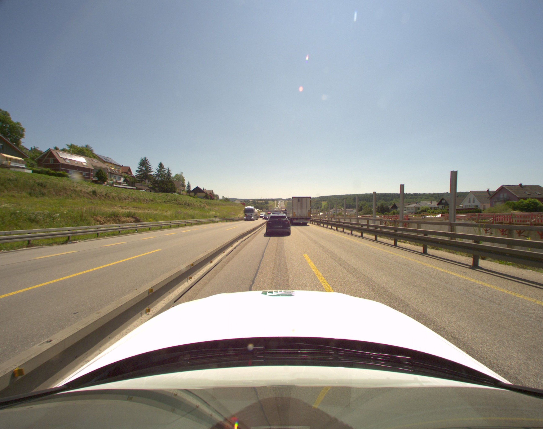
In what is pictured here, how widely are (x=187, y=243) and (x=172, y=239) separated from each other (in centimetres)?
316

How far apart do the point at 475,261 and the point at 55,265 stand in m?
13.0

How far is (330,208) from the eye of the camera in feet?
138

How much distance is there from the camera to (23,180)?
32.3 m

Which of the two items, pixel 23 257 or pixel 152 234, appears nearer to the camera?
pixel 23 257

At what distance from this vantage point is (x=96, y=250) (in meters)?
9.52

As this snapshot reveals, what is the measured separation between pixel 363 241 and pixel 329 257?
5373 mm

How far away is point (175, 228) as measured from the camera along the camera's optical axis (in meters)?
24.4

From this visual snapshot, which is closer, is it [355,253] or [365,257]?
[365,257]

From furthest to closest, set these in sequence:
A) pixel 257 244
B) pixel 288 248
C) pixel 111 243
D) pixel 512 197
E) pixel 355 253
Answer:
1. pixel 512 197
2. pixel 111 243
3. pixel 257 244
4. pixel 288 248
5. pixel 355 253

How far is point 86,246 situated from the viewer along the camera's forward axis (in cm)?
1066

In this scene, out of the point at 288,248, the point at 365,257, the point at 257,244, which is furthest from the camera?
the point at 257,244

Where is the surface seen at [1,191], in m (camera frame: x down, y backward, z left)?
(-3.01, -28.15, 37.94)

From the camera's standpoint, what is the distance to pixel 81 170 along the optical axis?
2532 inches

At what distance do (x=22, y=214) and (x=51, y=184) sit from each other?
32164 mm

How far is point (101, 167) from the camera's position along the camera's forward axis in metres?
73.9

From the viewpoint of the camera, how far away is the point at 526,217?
78.0 feet

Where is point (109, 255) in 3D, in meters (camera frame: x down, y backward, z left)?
(1.68, -8.23, 6.73)

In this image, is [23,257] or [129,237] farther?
[129,237]

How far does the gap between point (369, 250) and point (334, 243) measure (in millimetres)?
2156

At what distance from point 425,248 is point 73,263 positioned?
13.4 metres

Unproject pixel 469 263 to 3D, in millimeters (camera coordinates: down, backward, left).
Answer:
(1502, -6187, -5902)

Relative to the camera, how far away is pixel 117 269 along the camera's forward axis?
589 cm
